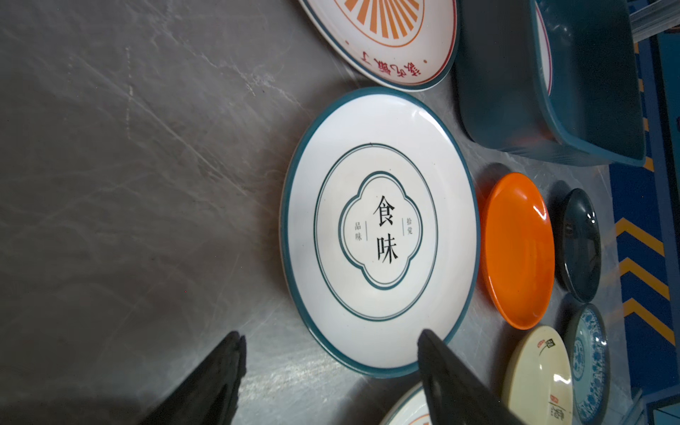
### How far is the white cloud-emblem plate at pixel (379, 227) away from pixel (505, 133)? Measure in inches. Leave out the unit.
5.6

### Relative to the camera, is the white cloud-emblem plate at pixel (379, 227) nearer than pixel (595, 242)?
Yes

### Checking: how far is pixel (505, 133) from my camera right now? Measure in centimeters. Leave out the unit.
20.8

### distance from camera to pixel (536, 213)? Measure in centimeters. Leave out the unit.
28.4

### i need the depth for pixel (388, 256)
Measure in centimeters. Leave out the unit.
18.1

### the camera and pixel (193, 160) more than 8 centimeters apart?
Yes

